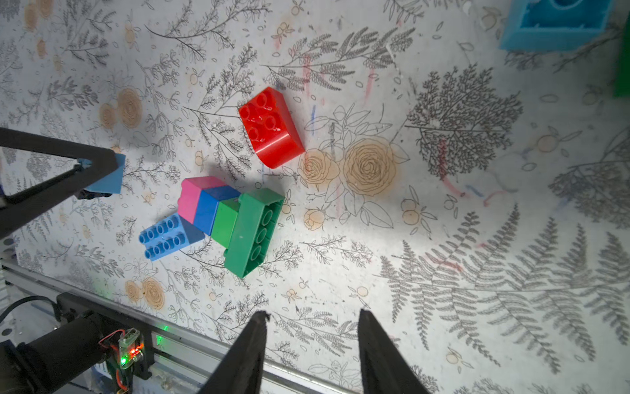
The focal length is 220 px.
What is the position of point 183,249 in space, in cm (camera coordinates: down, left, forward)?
(5.3, 14.0, 24.1)

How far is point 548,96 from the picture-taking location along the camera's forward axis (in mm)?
121

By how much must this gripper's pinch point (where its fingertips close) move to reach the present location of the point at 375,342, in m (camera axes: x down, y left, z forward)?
(-0.005, -0.021, -0.021)

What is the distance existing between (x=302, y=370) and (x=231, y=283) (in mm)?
102

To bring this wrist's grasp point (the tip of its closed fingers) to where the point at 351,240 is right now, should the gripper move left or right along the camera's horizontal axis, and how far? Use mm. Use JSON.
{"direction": "right", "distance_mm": 30}

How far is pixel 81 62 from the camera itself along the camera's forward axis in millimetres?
257

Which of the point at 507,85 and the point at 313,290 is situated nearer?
the point at 507,85

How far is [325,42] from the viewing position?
0.158 m

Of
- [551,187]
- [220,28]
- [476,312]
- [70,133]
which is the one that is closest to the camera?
[551,187]

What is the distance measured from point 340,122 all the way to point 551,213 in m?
0.136

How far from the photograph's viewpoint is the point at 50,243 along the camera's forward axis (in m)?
0.345

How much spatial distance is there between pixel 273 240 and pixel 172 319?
0.591 ft

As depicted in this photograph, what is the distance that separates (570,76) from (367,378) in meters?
0.172

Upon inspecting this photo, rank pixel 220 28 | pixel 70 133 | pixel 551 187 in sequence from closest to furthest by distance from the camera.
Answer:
pixel 551 187, pixel 220 28, pixel 70 133

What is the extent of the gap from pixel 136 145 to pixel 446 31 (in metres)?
0.300

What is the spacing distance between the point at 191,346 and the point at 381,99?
315 millimetres

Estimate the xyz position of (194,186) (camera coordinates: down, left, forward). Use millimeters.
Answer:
(-8, 96, 180)

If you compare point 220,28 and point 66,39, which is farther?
point 66,39

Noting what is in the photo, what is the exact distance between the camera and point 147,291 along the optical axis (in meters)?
0.274

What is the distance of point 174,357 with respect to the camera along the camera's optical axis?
27.8cm

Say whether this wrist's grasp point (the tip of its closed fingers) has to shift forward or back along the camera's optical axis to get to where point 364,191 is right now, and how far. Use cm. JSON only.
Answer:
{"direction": "forward", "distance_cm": 6.8}

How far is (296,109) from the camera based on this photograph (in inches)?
6.79

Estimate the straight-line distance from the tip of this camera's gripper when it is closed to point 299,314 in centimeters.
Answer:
11.5

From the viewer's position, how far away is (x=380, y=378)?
0.222 feet

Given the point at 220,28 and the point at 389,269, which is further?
the point at 220,28

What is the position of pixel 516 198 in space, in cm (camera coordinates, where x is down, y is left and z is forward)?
(0.1, -12.3, 13.2)

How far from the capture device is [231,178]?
20.4cm
